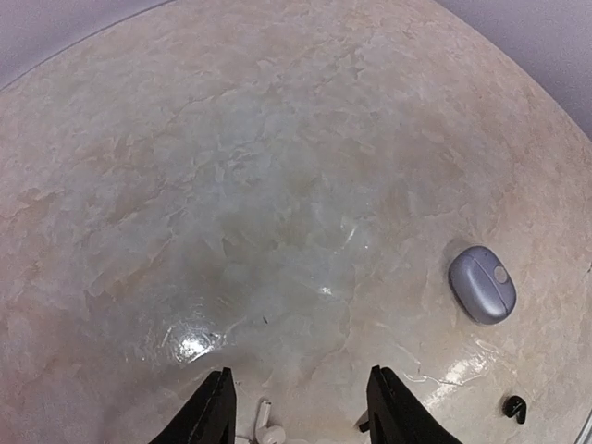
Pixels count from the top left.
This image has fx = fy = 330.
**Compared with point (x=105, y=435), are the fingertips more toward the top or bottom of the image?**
top

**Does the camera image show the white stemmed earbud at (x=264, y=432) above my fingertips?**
no

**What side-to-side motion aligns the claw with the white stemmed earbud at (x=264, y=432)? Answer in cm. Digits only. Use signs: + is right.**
-2.1

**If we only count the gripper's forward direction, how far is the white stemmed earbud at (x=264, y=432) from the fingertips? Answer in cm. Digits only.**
3.4

